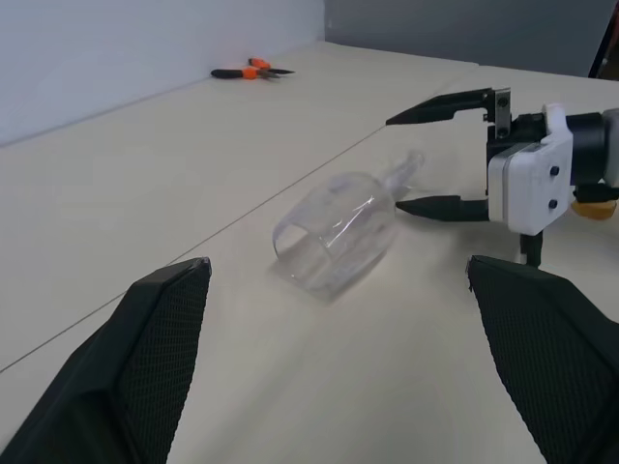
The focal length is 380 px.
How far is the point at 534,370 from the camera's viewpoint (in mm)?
74

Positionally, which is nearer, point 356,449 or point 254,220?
point 356,449

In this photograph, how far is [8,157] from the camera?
46.8 centimetres

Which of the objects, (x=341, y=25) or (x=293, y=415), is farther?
(x=341, y=25)

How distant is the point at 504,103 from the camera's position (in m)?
0.24

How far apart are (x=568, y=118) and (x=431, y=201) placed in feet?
0.34

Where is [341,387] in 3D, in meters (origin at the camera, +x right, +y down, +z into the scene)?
(0.019, 0.087, 0.217)

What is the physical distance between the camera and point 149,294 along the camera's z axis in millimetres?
72

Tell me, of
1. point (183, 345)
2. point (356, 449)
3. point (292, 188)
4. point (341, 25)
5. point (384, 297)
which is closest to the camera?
point (183, 345)

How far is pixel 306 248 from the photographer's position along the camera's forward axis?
0.31m

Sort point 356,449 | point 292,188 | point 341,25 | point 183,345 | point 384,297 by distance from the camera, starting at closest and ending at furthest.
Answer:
point 183,345 < point 356,449 < point 384,297 < point 292,188 < point 341,25

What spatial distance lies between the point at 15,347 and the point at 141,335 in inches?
10.00

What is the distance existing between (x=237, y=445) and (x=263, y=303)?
95 mm

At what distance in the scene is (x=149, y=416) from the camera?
6.5 cm

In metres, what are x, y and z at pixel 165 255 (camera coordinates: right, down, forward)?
(-0.116, 0.017, 0.309)

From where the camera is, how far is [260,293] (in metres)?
0.27

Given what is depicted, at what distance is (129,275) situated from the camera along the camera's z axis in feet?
0.96

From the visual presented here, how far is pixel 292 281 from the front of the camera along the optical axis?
281 mm

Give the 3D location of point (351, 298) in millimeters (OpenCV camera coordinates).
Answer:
(30, 45, 267)

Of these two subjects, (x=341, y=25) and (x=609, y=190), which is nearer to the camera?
(x=609, y=190)

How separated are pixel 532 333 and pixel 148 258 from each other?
0.29 metres

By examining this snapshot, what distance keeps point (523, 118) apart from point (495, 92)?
25mm

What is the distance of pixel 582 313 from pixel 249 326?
21.1cm
